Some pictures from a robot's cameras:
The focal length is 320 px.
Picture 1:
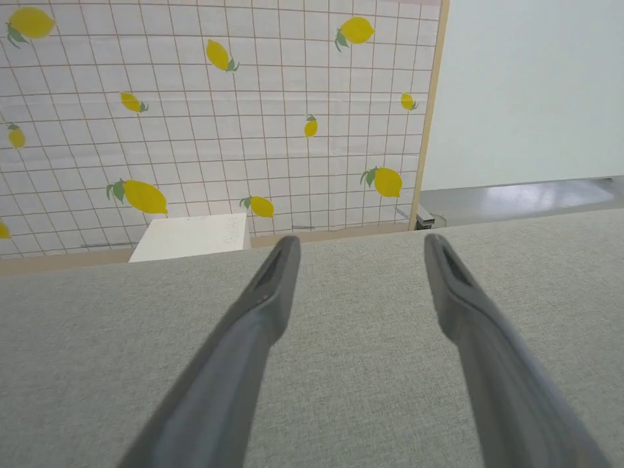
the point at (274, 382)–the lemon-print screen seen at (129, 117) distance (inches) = 27.4
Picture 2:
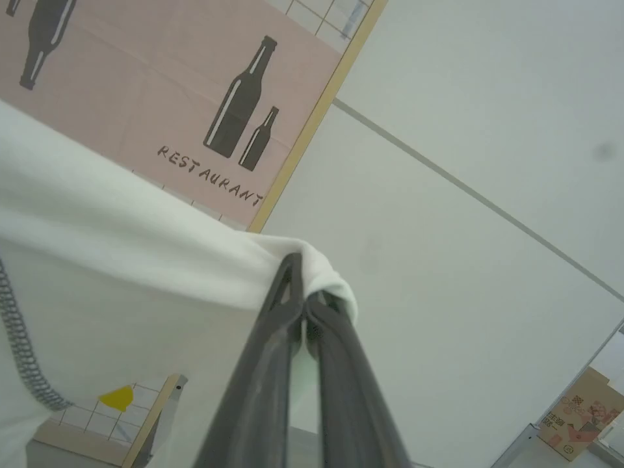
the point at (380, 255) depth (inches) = 31.7
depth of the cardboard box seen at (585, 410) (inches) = 72.5
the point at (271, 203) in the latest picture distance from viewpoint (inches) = 21.4
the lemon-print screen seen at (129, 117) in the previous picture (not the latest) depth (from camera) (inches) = 27.4
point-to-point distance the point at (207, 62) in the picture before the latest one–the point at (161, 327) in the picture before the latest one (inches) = 23.3
